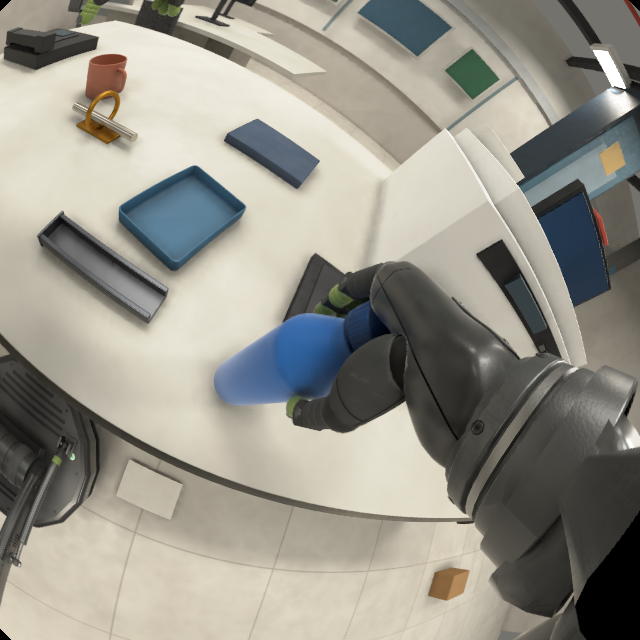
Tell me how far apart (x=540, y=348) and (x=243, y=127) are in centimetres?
94.3

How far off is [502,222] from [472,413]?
1.451ft

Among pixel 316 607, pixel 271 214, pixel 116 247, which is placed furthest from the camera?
pixel 316 607

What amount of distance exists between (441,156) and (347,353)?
0.70 metres

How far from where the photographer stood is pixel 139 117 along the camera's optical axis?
0.38 m

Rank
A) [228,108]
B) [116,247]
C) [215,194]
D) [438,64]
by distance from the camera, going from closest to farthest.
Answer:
[116,247]
[215,194]
[228,108]
[438,64]

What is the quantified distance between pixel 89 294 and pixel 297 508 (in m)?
1.16

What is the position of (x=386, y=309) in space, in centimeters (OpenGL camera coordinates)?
(2.9, 0.5, -11.5)

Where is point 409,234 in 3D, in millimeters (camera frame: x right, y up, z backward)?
(184, 176, -511)

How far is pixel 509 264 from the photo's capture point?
0.41 meters

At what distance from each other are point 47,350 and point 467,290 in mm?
714

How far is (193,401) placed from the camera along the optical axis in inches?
11.94

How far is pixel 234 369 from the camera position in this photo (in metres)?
0.25

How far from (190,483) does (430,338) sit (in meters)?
1.08

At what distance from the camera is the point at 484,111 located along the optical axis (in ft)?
8.07

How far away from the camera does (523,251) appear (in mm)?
411

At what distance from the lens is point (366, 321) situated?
0.13 metres

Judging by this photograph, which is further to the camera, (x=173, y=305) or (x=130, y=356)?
(x=173, y=305)

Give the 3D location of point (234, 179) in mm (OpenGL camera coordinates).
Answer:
(-175, 288, -479)

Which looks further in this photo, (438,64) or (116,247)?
(438,64)

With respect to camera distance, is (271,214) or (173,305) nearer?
(173,305)

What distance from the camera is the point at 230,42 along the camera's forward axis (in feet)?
3.40

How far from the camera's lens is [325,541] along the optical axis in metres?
0.98
